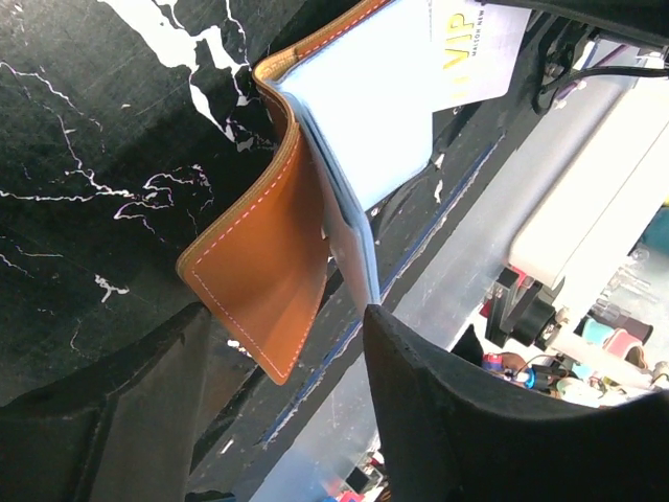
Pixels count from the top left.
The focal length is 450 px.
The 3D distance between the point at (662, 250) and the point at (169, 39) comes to 105.1 in.
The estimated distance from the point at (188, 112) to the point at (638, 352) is 93.7 in.
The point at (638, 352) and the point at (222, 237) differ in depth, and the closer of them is the point at (222, 237).
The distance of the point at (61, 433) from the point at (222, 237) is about 3.1 in.
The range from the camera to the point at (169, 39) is 4.7 in.
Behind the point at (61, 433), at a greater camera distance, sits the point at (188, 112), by 3.5 in.
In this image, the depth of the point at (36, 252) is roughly 4.7 in.
